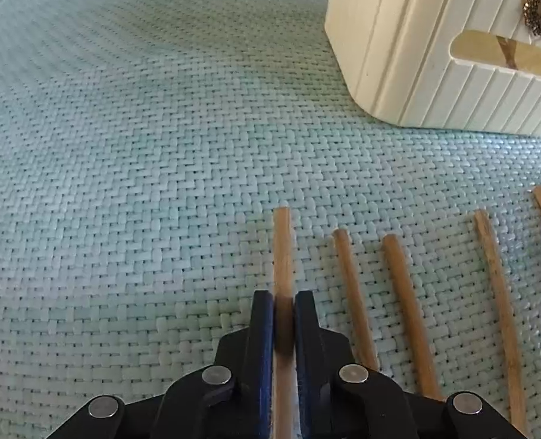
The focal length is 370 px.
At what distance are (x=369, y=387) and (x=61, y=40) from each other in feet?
0.972

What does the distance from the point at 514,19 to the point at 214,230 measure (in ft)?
0.550

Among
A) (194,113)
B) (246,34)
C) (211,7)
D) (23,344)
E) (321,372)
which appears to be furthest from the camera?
(211,7)

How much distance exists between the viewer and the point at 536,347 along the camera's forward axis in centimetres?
12.3

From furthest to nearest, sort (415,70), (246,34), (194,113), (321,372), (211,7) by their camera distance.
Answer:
1. (211,7)
2. (246,34)
3. (194,113)
4. (415,70)
5. (321,372)

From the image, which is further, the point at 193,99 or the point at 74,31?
the point at 74,31

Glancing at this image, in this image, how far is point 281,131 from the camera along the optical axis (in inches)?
7.15

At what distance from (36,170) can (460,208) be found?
0.699 ft

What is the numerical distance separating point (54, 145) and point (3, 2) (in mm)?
306

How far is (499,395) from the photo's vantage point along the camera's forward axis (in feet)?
0.372

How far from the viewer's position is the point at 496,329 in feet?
0.420

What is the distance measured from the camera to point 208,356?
0.398 feet

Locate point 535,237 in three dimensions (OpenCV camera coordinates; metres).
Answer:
(0.137, 0.010, 0.155)

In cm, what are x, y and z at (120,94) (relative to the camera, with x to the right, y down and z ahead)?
(-8.7, -7.1, 19.1)

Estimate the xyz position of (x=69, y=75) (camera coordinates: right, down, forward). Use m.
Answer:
(-0.131, -0.093, 0.200)

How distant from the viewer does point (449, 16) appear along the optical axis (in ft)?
0.418

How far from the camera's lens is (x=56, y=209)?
0.488ft

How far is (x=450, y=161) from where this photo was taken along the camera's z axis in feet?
0.579

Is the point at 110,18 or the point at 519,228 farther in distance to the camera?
the point at 110,18

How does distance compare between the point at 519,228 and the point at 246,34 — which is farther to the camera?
the point at 246,34

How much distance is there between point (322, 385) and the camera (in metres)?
0.074

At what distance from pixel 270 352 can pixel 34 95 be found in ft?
0.699

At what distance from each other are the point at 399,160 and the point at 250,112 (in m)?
0.081
